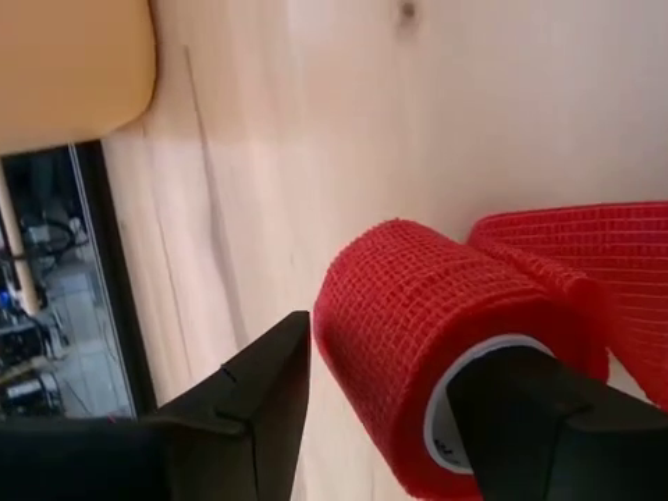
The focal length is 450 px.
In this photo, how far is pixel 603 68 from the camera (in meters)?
0.093

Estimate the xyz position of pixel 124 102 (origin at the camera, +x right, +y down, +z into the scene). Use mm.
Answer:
(-118, -84, 254)

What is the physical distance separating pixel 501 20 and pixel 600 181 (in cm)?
4.5

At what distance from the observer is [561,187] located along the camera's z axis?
10.5 cm

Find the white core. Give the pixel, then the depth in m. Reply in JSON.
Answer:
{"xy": [444, 426], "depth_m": 0.081}

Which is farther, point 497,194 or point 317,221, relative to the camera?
point 317,221

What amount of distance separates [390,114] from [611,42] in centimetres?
6.1

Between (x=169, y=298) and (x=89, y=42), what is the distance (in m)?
0.169

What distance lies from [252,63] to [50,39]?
0.105 m

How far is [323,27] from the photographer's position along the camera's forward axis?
0.150 meters

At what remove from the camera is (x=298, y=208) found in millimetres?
183

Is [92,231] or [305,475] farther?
[92,231]

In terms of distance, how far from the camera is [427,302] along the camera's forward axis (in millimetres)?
81

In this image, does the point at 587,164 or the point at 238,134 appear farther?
the point at 238,134

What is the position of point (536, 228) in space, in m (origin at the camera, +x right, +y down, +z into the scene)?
(0.049, -0.005, 0.108)

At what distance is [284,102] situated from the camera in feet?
0.572

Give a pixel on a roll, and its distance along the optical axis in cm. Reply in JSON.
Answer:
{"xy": [443, 334], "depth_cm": 7.5}

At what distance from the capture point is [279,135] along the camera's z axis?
18.2 centimetres

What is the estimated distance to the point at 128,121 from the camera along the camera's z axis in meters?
0.278
